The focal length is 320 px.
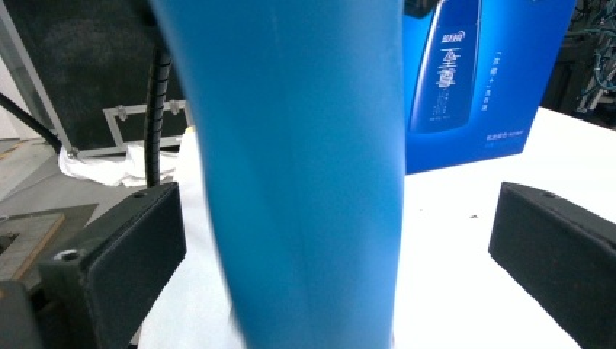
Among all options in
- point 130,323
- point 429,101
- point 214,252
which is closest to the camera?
point 130,323

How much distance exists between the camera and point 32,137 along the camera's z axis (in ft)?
7.854

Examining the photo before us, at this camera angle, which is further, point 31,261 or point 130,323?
point 31,261

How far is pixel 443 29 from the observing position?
0.859 ft

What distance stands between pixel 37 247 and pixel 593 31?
8.839 feet

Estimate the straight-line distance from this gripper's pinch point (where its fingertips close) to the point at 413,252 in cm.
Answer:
14.9

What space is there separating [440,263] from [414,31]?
7.22 inches

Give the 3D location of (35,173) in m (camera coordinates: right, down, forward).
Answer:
(-1.627, -0.002, 1.875)

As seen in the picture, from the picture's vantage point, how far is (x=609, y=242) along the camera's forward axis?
62mm

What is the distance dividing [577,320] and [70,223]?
1.783 metres

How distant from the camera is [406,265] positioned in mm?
223

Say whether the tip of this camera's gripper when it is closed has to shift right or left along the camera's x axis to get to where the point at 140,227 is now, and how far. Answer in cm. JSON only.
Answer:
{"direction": "left", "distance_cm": 4.6}

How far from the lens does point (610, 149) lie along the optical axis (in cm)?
35.4

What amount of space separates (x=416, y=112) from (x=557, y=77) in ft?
6.231

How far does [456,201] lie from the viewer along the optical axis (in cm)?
28.5

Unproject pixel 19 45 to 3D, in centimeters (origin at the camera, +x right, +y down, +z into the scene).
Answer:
(-136.0, -60.6, 148.5)

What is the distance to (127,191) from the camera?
164.1 cm

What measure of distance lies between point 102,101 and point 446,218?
1.856m

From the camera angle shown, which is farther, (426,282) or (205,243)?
(205,243)

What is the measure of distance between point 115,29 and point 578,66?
2290 mm

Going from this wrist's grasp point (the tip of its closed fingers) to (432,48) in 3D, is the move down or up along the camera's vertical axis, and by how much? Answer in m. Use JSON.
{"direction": "up", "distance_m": 0.113}

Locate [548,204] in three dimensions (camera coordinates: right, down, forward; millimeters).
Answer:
(59, 7, 77)

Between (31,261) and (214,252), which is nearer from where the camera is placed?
(214,252)

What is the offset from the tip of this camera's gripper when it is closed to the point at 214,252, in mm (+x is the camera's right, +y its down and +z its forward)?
(-82, 55, 136)

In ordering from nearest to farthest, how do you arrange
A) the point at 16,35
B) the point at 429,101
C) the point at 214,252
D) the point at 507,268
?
1. the point at 507,268
2. the point at 214,252
3. the point at 429,101
4. the point at 16,35

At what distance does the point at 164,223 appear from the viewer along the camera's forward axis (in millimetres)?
81

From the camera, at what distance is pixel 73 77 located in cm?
156.5
